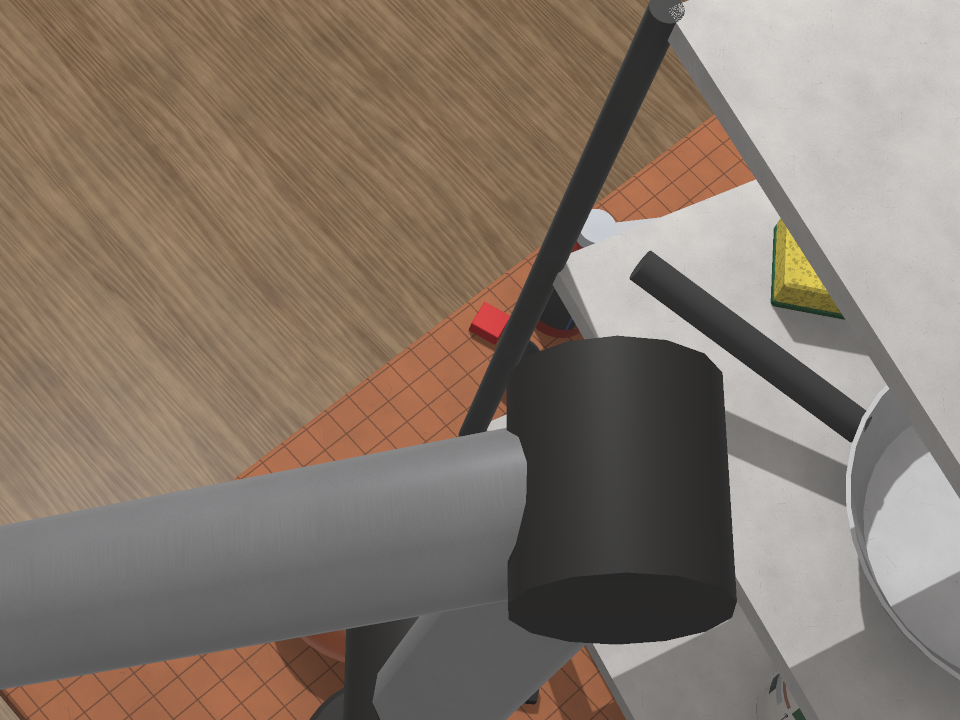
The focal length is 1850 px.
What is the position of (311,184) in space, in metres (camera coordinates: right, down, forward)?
(-0.228, -0.237, 2.505)

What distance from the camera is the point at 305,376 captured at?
238.1 centimetres

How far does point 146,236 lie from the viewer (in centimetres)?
242.5

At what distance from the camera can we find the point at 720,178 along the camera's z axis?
1.608 m

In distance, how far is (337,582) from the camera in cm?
81.9

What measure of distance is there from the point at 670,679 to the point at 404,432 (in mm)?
279

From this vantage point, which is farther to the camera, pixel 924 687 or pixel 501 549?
pixel 924 687

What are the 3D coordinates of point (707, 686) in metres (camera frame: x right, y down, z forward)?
(0.170, 0.245, 1.389)

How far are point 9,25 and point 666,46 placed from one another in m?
1.742

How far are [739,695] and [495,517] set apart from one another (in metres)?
0.644

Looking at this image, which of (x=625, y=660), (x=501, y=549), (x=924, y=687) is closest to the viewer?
(x=501, y=549)

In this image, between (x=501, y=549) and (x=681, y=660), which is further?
(x=681, y=660)

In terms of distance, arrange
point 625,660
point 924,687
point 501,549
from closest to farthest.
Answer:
point 501,549
point 924,687
point 625,660

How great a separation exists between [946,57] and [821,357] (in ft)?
0.920

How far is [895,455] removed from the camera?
1.181 m

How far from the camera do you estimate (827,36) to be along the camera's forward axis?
967 mm

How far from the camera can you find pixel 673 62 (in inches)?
106.48

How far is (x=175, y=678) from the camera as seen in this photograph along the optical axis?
1.334m

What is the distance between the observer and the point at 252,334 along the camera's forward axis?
94.21 inches

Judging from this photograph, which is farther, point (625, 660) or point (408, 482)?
point (625, 660)

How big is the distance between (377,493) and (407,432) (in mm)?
632

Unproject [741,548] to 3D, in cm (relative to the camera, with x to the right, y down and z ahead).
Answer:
(16.0, 11.6, 113.7)

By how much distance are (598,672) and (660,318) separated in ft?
1.081
